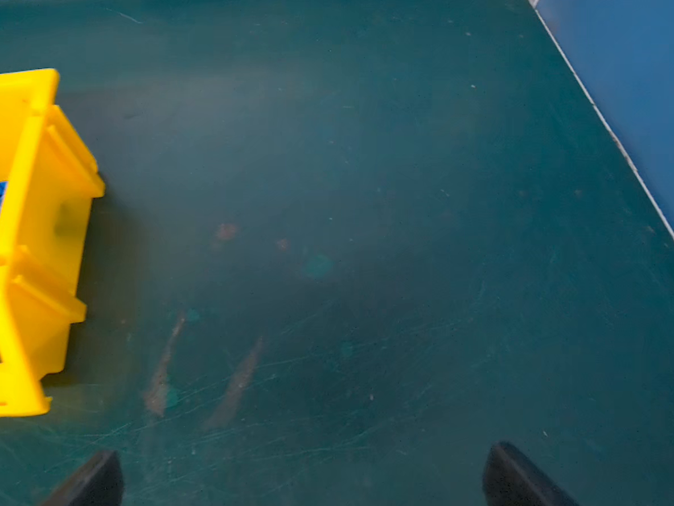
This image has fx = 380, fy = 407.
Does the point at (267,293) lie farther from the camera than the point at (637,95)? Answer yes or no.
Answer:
no
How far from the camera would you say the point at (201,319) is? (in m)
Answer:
0.234
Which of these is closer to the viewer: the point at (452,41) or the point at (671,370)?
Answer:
point at (671,370)
